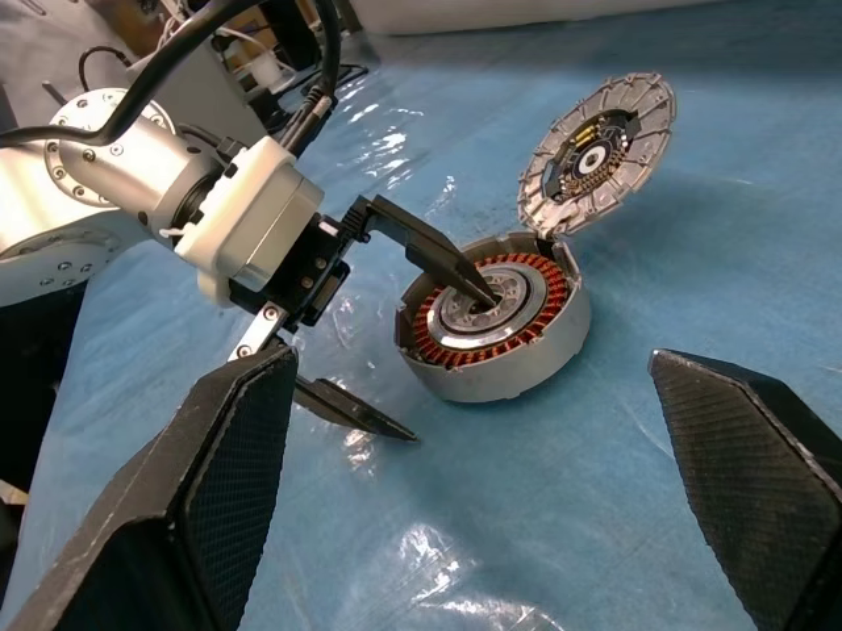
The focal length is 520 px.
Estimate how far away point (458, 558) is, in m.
0.19
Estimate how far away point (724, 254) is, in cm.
24.5
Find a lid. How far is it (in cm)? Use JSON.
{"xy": [597, 154], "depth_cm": 25.6}
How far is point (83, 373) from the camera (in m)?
0.48
